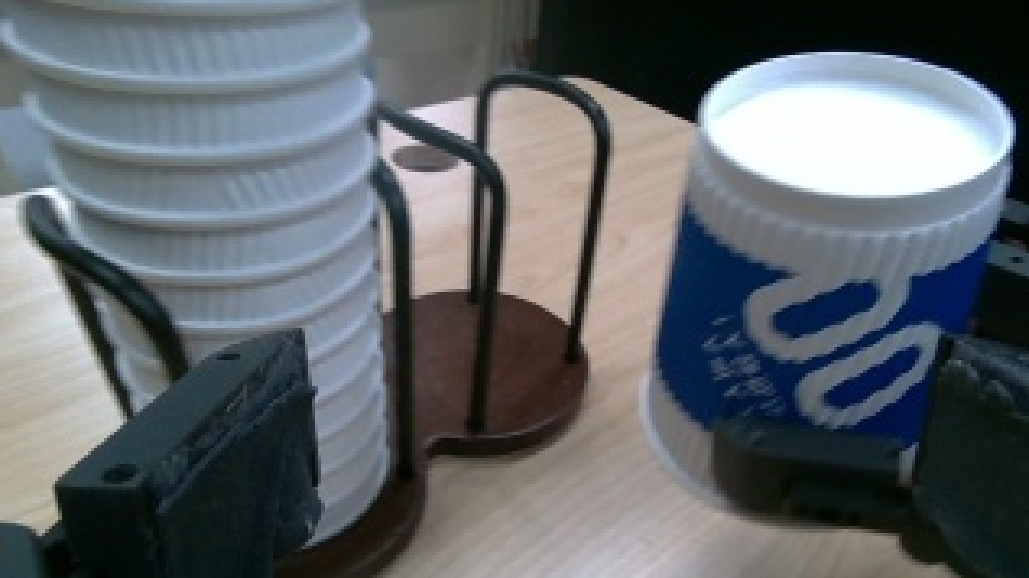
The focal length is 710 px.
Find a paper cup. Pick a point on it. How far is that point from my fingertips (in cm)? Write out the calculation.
Where the fingertips would meet: at (604, 401), depth ≈ 11.4 cm
Paper cup: at (848, 170), depth ≈ 13.5 cm
Ahead = object depth − fingertip depth = 13.5 − 11.4 = 2.1 cm
Right of the fingertips ≈ 4.9 cm
Down from the fingertips ≈ -4.3 cm
Total distance = √(ahead² + right² + down²) = √(2.1² + 4.9² + (-4.3)²) = 6.8 cm
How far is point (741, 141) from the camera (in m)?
0.144
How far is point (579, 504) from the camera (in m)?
0.282
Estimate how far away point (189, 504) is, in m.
0.067
